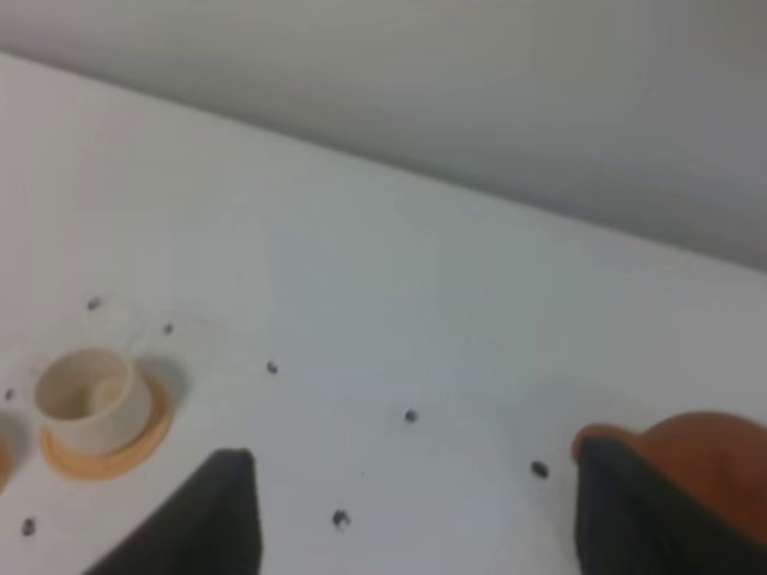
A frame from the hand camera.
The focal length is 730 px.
Prompt: State whether the small round reddish-brown clay teapot appears left or right of the gripper.
Response: Right

Prompt: What depth does the camera see the small round reddish-brown clay teapot at? Give it in inches.
Response: About 13.1 inches

